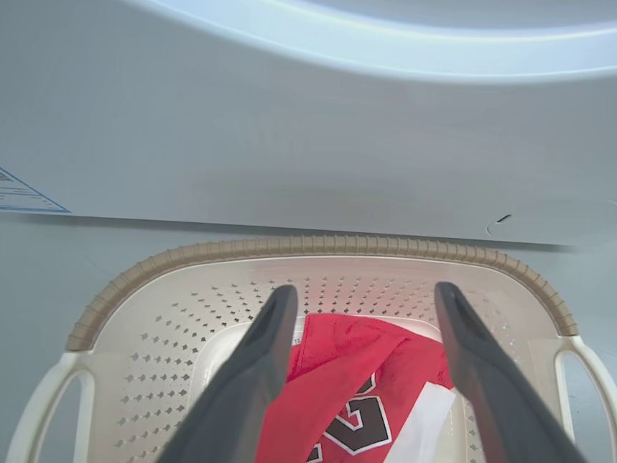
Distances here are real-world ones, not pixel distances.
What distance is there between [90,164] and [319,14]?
14.1 cm

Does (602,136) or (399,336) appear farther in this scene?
(399,336)

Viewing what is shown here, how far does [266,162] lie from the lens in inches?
7.22

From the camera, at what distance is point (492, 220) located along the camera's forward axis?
0.855ft

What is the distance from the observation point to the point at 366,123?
149 millimetres

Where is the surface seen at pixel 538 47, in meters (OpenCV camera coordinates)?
(0.081, -0.066, 0.112)

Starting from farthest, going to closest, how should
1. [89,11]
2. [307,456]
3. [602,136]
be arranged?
[307,456] → [602,136] → [89,11]

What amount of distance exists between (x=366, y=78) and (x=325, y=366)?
18.4 centimetres

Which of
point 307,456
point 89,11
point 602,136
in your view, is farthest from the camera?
point 307,456

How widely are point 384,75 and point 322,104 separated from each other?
0.092 ft

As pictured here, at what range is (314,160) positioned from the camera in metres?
0.181

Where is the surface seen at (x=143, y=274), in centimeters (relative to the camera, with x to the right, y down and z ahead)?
(-7.5, 2.0, 17.2)

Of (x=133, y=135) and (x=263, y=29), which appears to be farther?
(x=133, y=135)

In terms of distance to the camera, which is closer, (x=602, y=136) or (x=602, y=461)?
(x=602, y=136)

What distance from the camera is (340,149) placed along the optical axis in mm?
169

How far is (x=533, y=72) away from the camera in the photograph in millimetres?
115

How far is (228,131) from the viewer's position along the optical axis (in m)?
0.159

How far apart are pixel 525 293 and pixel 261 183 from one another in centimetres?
15.6

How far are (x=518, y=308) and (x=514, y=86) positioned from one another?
4.56 inches

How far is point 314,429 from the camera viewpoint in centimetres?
21.2

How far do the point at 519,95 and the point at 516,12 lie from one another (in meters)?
0.031

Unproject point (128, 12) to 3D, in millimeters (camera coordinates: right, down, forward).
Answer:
(-51, -63, 106)

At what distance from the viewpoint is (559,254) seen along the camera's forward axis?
0.331 meters
